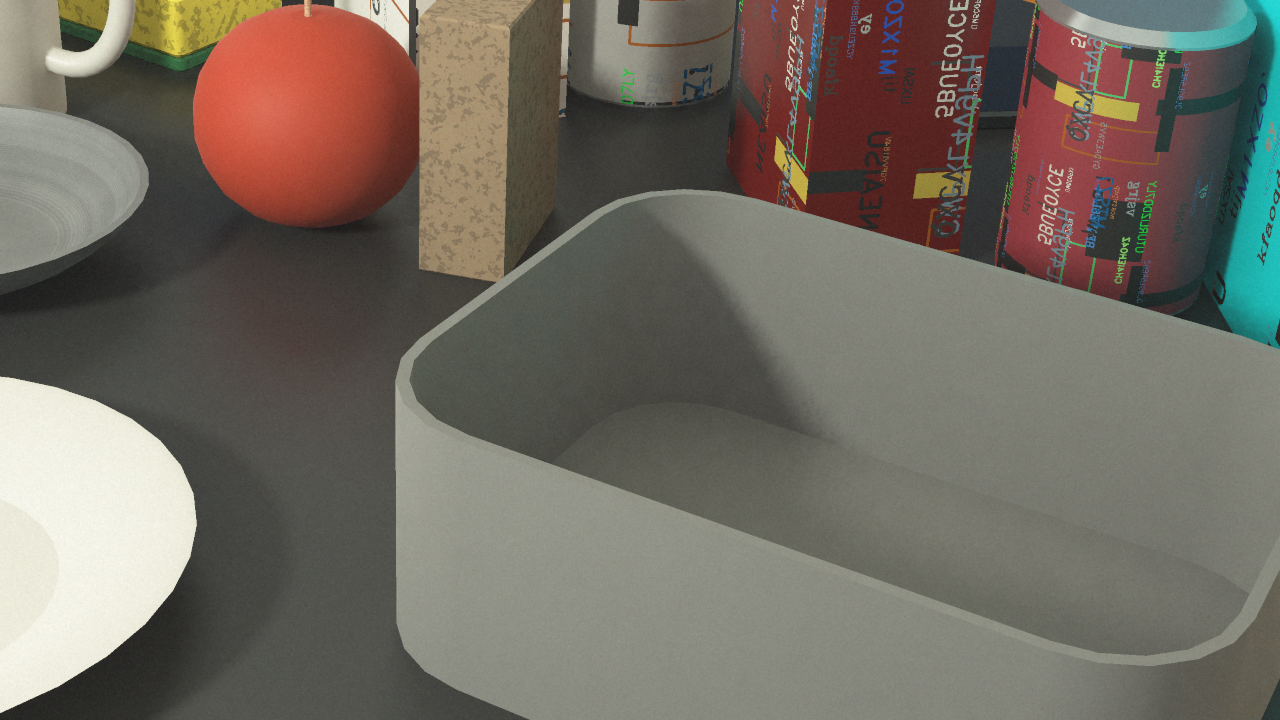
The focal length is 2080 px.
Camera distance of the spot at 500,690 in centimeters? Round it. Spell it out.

fifty-three centimetres

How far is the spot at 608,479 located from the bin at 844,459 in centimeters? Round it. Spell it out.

seven centimetres

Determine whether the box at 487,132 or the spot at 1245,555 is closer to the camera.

the spot at 1245,555

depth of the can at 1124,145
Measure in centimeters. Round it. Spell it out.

sixty-nine centimetres

